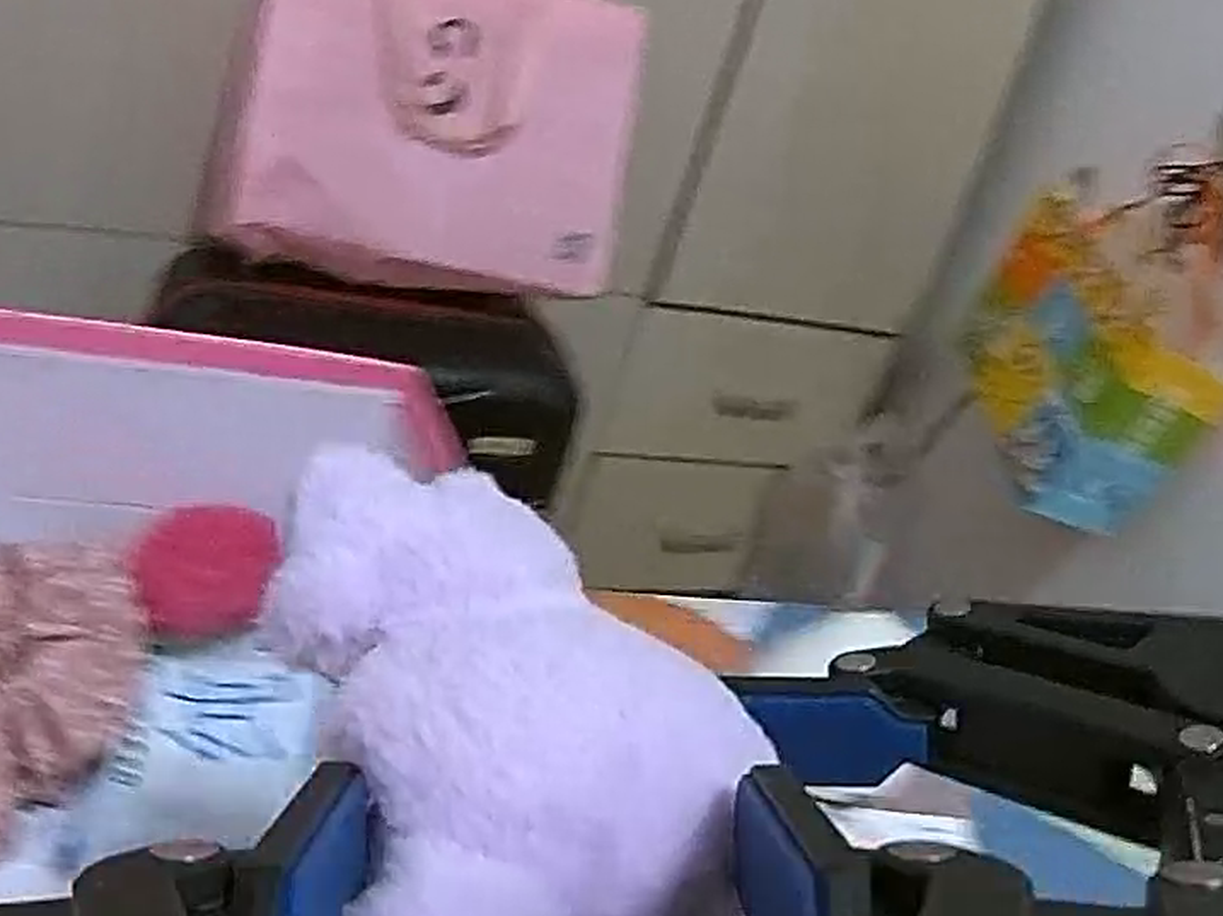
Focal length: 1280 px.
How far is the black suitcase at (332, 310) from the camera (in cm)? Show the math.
Physical span ≈ 35.4 cm
Endpoints: (200, 246), (573, 426)
Span in pixels = √((573 − 200)² + (426 − 246)²) = 414 px
Depth = focal length × physical span ÷ span in pixels = 1280 × 35.4 ÷ 414 = 109.4 cm
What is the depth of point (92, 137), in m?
1.008
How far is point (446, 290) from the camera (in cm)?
108.3
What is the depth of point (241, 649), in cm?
41.1
